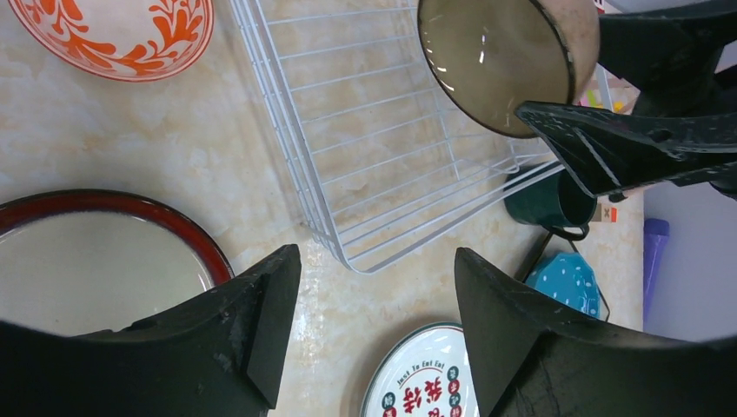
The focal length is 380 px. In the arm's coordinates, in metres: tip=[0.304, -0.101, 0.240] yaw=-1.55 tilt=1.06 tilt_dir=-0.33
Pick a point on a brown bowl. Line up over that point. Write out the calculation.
Brown bowl: at (510, 49)
Spot straight below the gripper: (245, 248)
Offset right in the picture ≈ 0.132 m
Offset up in the picture ≈ 0.140 m
Picture right, in the arm's axes = (cos(yaw), sin(yaw)) = (cos(-1.55), sin(-1.55)) = (0.021, -1.000)
Picture up, in the arm's axes = (-sin(yaw), cos(yaw)) = (1.000, 0.021)
Move = offset right × picture right + offset up × picture up = 0.132 × (0.021, -1.000) + 0.140 × (1.000, 0.021) = (0.143, -0.129) m
New position = tip + move = (0.304, -0.101) + (0.143, -0.129) = (0.447, -0.230) m
Length of the move = √(0.143² + (-0.129)²) = 0.193 m
Lined up before the move (within 0.02 m)? 0.193 ≥ 0.02, so no
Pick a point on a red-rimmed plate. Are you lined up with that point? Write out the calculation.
Red-rimmed plate: at (109, 258)
Spot straight below the gripper: (245, 248)
Offset right in the picture ≈ -0.102 m
Offset up in the picture ≈ -0.008 m
Picture right, in the arm's axes = (cos(yaw), sin(yaw)) = (cos(-1.55), sin(-1.55)) = (0.021, -1.000)
Picture up, in the arm's axes = (-sin(yaw), cos(yaw)) = (1.000, 0.021)
Move = offset right × picture right + offset up × picture up = -0.102 × (0.021, -1.000) + (-0.008) × (1.000, 0.021) = (-0.010, 0.102) m
New position = tip + move = (0.304, -0.101) + (-0.010, 0.102) = (0.294, 0.001) m
Length of the move = √((-0.010)² + 0.102²) = 0.102 m
Lined up (within 0.02 m)? 0.102 ≥ 0.02, so no
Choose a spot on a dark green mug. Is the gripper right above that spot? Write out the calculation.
Dark green mug: at (551, 204)
Spot straight below the gripper: (245, 248)
Offset right in the picture ≈ 0.338 m
Offset up in the picture ≈ 0.052 m
Picture right, in the arm's axes = (cos(yaw), sin(yaw)) = (cos(-1.55), sin(-1.55)) = (0.021, -1.000)
Picture up, in the arm's axes = (-sin(yaw), cos(yaw)) = (1.000, 0.021)
Move = offset right × picture right + offset up × picture up = 0.338 × (0.021, -1.000) + 0.052 × (1.000, 0.021) = (0.059, -0.337) m
New position = tip + move = (0.304, -0.101) + (0.059, -0.337) = (0.363, -0.438) m
Length of the move = √(0.059² + (-0.337)²) = 0.342 m
Lined up (within 0.02 m)? 0.342 ≥ 0.02, so no
